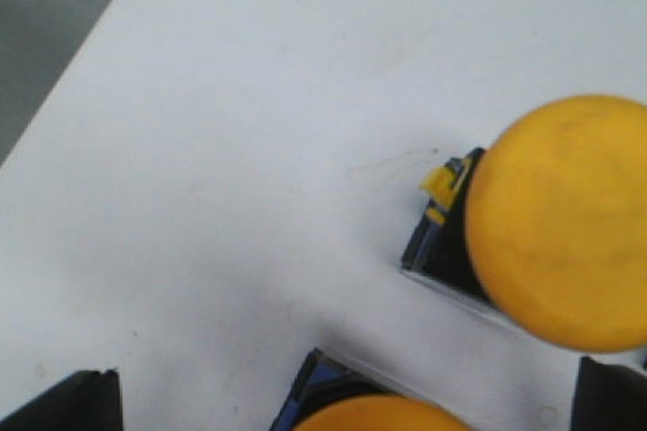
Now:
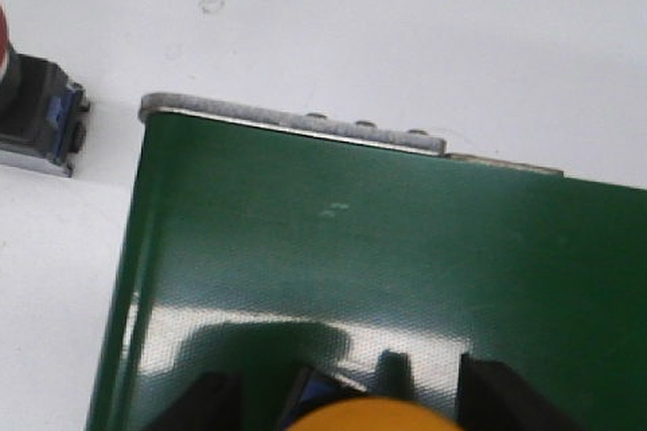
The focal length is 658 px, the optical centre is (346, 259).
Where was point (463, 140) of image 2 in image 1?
out of view
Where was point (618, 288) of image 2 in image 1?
out of view
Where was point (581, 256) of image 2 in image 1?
out of view
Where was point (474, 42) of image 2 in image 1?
out of view
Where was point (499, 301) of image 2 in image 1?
out of view
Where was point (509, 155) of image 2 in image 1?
out of view
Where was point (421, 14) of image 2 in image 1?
out of view
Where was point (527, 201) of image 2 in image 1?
out of view
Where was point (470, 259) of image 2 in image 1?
out of view
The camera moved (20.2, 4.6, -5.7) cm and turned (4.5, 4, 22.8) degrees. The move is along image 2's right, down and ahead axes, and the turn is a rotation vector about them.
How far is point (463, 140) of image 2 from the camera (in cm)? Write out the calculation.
In image 1: out of view, so can't triangulate
Depth by eye ≈ 25.0 cm
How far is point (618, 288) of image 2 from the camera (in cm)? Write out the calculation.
In image 1: out of view, so can't triangulate
Depth by eye ≈ 17.3 cm
